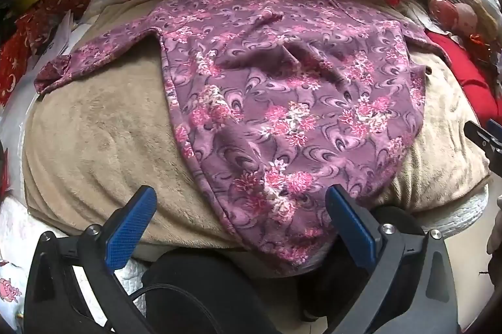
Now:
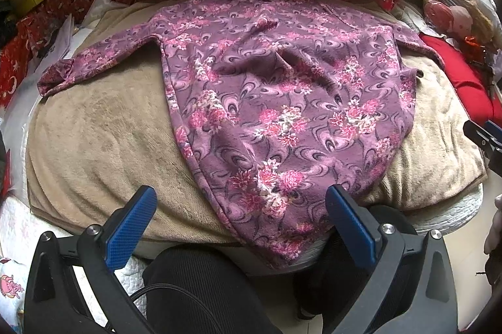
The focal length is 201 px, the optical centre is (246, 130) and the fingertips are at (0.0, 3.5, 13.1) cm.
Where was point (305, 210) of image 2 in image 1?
[315, 214]
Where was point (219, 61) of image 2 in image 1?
[222, 55]
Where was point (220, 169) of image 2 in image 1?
[223, 170]
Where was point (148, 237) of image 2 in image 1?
[147, 241]
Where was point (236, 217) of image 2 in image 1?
[241, 222]
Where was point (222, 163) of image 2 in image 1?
[225, 165]
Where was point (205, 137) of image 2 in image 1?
[207, 136]
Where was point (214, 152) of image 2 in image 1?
[216, 153]
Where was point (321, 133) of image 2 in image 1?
[330, 131]
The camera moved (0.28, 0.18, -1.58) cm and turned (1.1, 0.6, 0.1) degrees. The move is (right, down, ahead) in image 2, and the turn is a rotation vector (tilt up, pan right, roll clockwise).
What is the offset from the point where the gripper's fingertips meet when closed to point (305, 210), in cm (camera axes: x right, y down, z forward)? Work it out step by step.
Same point in image 1: (315, 214)
Lens distortion: too large to triangulate
Depth ≈ 16.5 cm
Right of the camera ≈ 5.4 cm
Down from the camera ≈ 7.3 cm
From the fingertips = (right, down, depth) - fingertips = (5.4, 7.3, 16.5) - (0.0, 3.5, 13.1) = (5.4, 3.8, 3.4) cm
Between the fingers? no
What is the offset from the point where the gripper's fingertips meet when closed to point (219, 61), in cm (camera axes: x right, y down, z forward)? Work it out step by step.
Same point in image 1: (222, 55)
Lens distortion: small
With the camera's turn undone = (222, 55) rotated by (-1.1, -0.6, -0.1) degrees = (220, 59)
Shift in y = 59 - 61 = -2 px, too small to triangulate
Depth ≈ 26.9 cm
Right of the camera ≈ -3.7 cm
Down from the camera ≈ -9.6 cm
From the fingertips = (right, down, depth) - fingertips = (-3.7, -9.6, 26.9) - (0.0, 3.5, 13.1) = (-3.7, -13.1, 13.8) cm
Between the fingers? no
